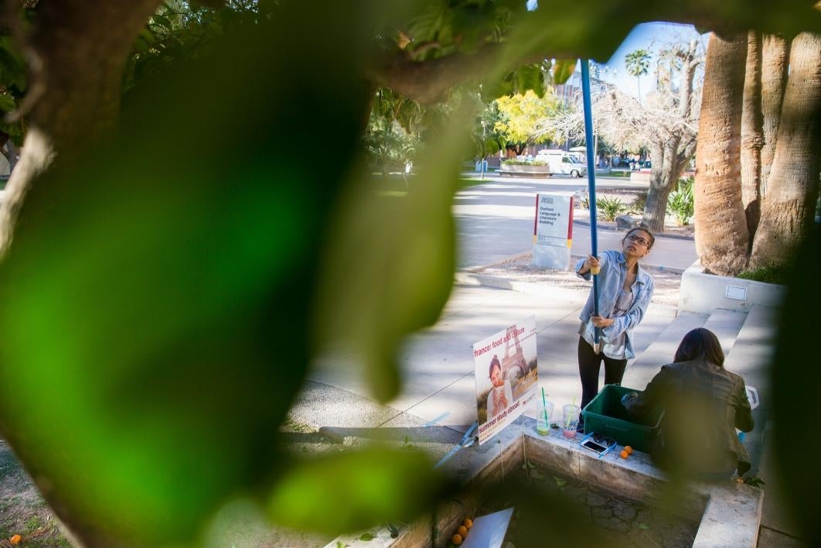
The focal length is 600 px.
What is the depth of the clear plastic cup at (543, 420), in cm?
328.1
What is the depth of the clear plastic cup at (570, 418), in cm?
329.1
